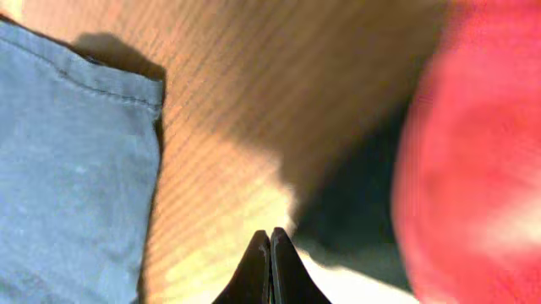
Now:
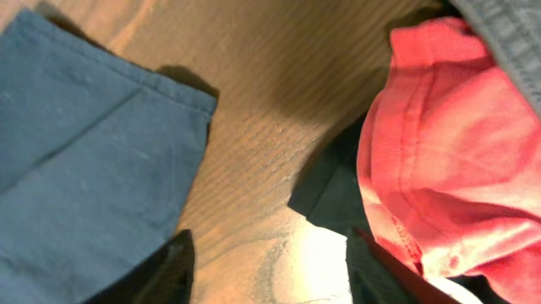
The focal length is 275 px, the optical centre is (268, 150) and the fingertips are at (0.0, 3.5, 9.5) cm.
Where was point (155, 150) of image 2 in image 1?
[92, 161]
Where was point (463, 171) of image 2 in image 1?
out of view
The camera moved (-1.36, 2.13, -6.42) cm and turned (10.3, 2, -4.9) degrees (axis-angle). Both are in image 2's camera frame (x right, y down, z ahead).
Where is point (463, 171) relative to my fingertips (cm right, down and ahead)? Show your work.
In image 1: out of view, so can't triangulate
Estimated depth ≈ 11.5 cm
Right of the camera = (x - centre x) * depth / focal length = (463 - 268) * 11.5 / 275 = 8.2 cm
Down from the camera = (y - centre y) * depth / focal length = (171 - 150) * 11.5 / 275 = 0.9 cm
From the fingertips = (right, down, depth) - fingertips = (8.2, 0.9, 11.5) - (0.0, 3.5, 9.5) = (8.2, -2.6, 2.0) cm
Between the fingers? no
